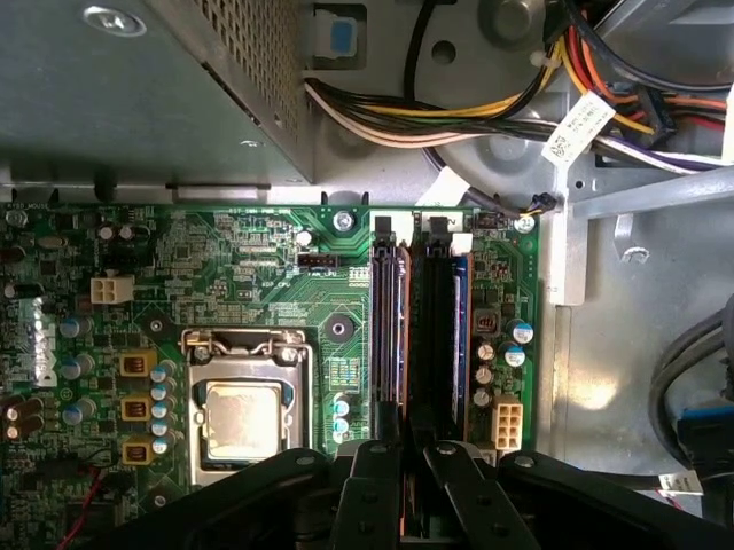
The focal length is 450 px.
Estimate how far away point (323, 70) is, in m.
0.186
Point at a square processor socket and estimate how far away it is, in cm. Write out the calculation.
Location: (243, 429)
Opposite edges: (241, 460), (243, 382)
Apparent size = √((243 - 241)² + (460 - 382)²) = 78 px
Real size ≈ 3.3 cm
Distance = focal length · real size / apparent size = 450 · 3.3 / 78 = 19.0 cm
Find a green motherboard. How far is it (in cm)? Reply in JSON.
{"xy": [185, 343], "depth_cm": 18.1}
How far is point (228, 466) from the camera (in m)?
0.185
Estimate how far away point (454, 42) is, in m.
0.186
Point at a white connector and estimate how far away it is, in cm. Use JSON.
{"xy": [110, 291], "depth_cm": 17.4}
